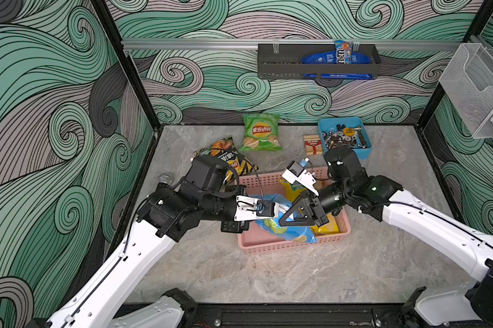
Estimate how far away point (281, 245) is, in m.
0.849
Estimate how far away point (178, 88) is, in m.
1.141
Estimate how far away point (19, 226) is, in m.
0.612
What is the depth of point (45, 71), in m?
0.681
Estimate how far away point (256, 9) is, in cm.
90.5
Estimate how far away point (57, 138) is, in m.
0.715
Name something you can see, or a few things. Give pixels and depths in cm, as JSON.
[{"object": "blue packet on shelf", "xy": [324, 57], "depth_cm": 94.9}, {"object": "red playing card box", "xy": [313, 146], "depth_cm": 113.5}, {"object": "small snack packet on shelf", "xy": [343, 48], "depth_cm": 92.5}]
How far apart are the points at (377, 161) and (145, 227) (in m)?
0.901
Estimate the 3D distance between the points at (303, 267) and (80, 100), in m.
0.819
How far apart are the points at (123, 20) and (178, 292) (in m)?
0.851
